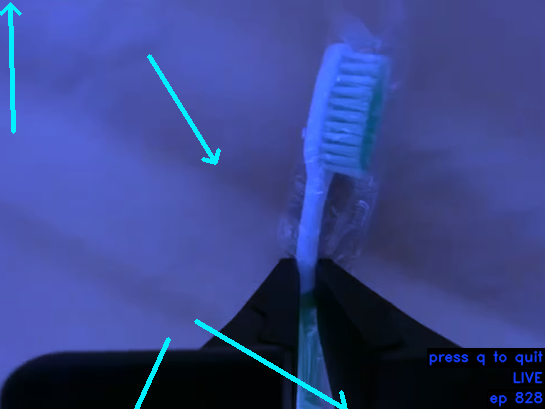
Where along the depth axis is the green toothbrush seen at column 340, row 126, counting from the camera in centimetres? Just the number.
9.4

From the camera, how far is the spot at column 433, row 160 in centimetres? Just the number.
9.5

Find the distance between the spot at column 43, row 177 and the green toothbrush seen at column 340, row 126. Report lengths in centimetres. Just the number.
9.5

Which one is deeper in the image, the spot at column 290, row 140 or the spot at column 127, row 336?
spot at column 127, row 336

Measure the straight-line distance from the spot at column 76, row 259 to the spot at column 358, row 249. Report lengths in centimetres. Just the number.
9.2

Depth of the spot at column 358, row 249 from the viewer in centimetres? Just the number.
10.5

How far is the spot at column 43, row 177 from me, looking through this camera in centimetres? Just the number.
11.8

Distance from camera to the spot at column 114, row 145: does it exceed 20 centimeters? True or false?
false

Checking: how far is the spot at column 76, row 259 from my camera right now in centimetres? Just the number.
12.3

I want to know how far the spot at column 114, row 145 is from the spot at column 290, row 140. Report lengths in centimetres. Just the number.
5.3

